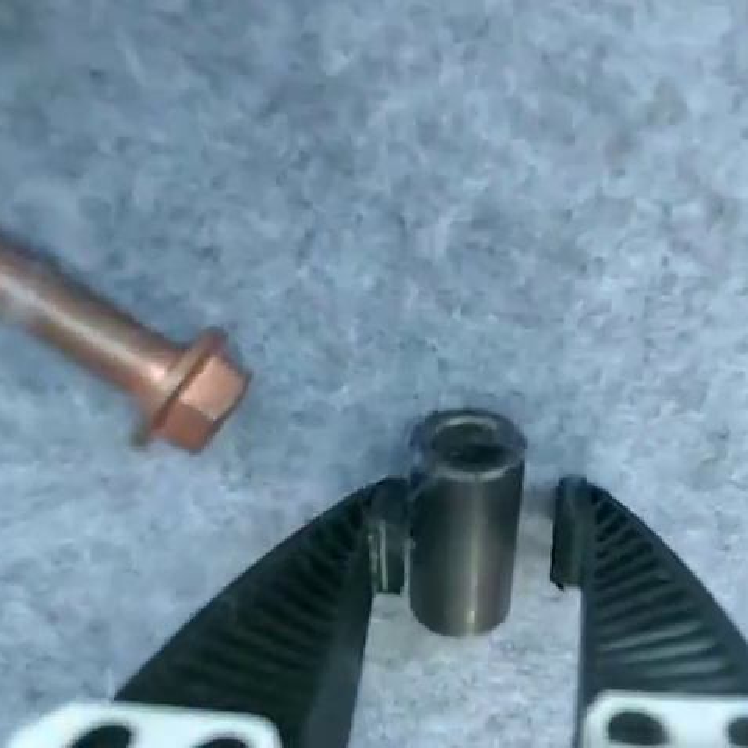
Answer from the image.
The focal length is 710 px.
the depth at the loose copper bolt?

3.9 inches.

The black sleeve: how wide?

0.7 inches.

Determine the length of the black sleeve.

1.5 inches.

